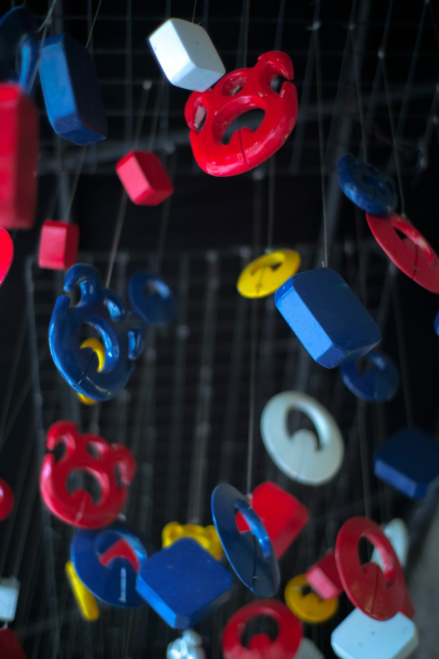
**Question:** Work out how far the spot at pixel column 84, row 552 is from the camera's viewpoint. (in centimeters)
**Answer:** 86.8 centimeters

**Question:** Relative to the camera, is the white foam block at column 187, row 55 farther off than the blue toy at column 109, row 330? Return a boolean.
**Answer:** false

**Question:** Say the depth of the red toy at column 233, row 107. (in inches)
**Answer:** 29.9 inches

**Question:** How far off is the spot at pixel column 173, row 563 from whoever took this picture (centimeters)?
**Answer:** 79.5 centimeters

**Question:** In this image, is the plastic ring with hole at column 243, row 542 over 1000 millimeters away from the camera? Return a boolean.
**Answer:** false

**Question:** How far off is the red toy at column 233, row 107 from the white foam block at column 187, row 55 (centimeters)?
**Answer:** 6.0 centimeters

